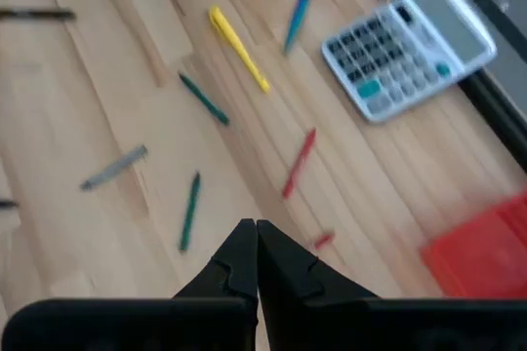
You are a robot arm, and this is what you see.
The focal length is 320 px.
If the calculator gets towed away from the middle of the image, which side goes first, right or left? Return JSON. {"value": "right"}
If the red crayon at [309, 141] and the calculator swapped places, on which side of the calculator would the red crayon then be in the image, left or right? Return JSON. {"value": "right"}
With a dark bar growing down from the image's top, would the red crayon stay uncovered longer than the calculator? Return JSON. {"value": "yes"}
